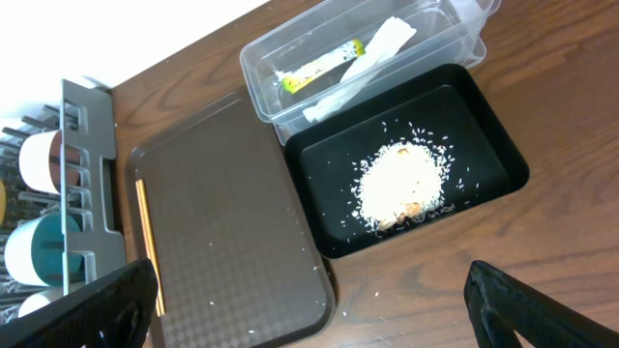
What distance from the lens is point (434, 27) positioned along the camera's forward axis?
470mm

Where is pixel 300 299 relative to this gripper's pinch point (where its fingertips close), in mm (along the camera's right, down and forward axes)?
(-8, 141, 341)

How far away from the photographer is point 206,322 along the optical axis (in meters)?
0.471

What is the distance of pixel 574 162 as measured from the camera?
1.234 ft

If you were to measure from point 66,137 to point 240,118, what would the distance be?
299 millimetres

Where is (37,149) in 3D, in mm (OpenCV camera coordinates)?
(-438, -38, 506)

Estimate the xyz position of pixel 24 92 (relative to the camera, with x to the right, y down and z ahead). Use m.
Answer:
(-0.556, -0.158, 0.613)

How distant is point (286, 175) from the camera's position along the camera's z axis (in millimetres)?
489

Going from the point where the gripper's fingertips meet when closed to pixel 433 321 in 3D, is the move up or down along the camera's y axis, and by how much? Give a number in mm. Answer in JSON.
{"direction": "down", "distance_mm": 147}

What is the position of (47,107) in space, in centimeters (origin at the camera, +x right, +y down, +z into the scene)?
(-49.5, -12.4, 59.5)

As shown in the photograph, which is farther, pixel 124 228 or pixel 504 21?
pixel 124 228

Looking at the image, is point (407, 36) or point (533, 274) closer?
point (533, 274)

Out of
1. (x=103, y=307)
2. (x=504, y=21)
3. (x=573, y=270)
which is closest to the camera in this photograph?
(x=103, y=307)

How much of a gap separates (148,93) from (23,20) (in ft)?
0.674

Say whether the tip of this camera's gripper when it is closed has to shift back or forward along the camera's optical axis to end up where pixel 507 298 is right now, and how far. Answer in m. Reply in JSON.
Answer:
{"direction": "back", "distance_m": 0.020}

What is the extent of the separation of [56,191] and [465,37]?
66.1cm

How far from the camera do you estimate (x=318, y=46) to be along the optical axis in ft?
1.634

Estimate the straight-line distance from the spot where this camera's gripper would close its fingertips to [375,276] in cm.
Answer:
34.9

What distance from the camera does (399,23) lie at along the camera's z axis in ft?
1.520

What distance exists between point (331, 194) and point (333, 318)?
6.62 inches

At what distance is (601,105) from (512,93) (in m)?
0.096

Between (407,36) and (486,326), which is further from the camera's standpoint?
(407,36)

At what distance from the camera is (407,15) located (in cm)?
48.5

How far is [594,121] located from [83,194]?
747 mm

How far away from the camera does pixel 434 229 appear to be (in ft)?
1.334

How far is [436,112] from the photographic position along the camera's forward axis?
17.38 inches

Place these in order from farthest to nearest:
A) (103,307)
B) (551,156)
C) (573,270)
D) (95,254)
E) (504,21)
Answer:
(95,254) > (504,21) > (551,156) > (573,270) > (103,307)
